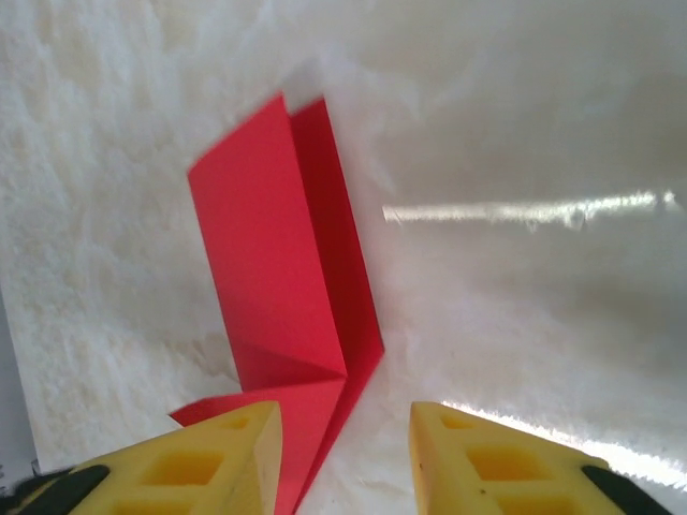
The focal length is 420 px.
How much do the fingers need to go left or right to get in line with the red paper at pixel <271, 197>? 0.029 m left
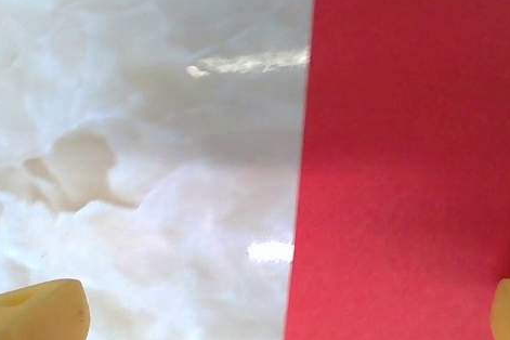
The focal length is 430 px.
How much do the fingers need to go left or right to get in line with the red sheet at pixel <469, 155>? 0.040 m right
